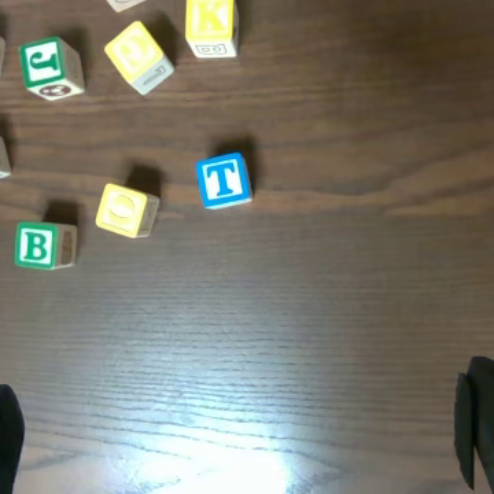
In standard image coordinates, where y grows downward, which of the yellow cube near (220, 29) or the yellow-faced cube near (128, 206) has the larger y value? The yellow-faced cube
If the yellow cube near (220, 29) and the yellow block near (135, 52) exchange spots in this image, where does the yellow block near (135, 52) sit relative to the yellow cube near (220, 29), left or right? Right
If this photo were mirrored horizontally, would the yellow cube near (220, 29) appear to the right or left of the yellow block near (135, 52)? Left
